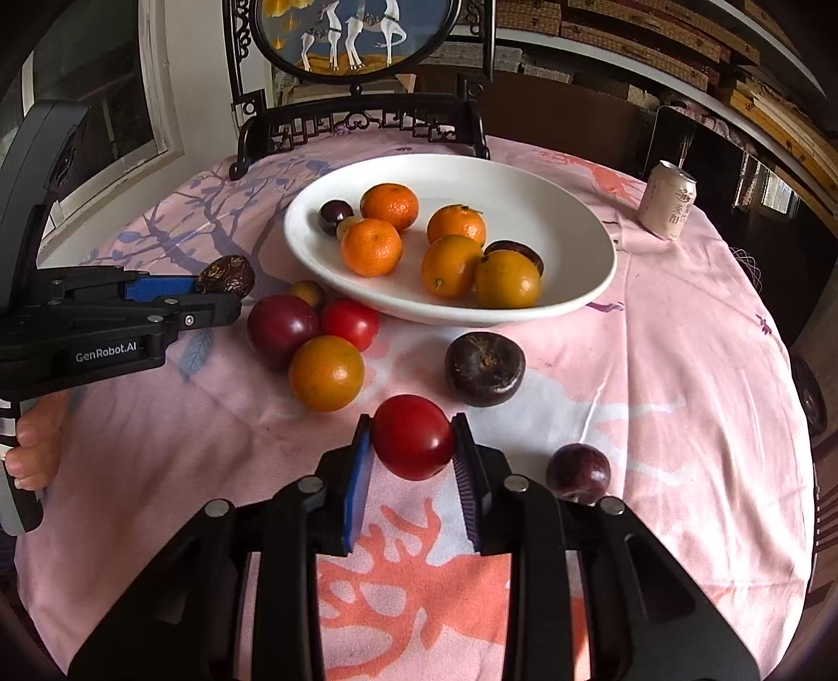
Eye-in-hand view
(1) Estimate the distance that separates the dark fruit near (485, 368) and the drink can near (668, 207). I need it in cm. Round it.
Solution: The actual distance between the dark fruit and the drink can is close to 33 cm.
(2) Estimate the distance that separates the dark plum near (579, 468) and the red tomato near (412, 438). I need it in cm. Round it.
Solution: The actual distance between the dark plum and the red tomato is close to 7 cm.
(3) Quick check: width of the dark fruit (cm)? Round it.
Solution: The dark fruit measures 4 cm across.
(4) what depth is the dark fruit at
I need it in cm. Round it.
Solution: The image puts the dark fruit at a depth of 15 cm.
